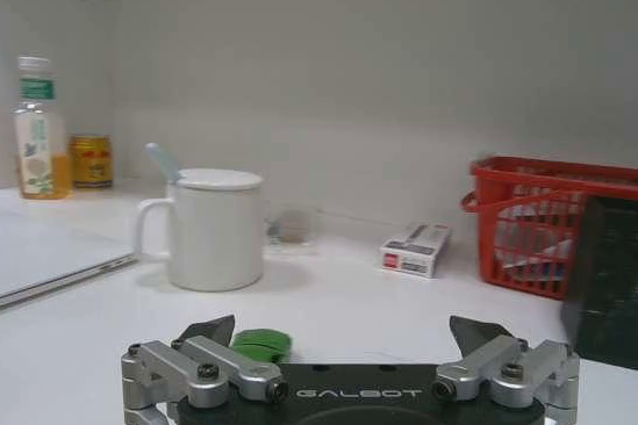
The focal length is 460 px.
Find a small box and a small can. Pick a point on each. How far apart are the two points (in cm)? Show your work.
Small box: at (398, 257), depth ≈ 48.4 cm
Small can: at (90, 148), depth ≈ 74.8 cm
Offset in the image plane ≈ 49.1 cm
Depth offset = 74.8 - 48.4 = 26.4 cm
Straight-line distance = sqrt(offset in the image plane^2 + depth offset^2) = sqrt(49.1^2 + 26.4^2) = 55.7 cm
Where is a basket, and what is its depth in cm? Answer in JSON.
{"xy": [529, 202], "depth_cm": 41.0}
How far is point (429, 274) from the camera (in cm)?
47.3
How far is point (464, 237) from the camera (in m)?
0.615
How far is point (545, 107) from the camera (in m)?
0.546
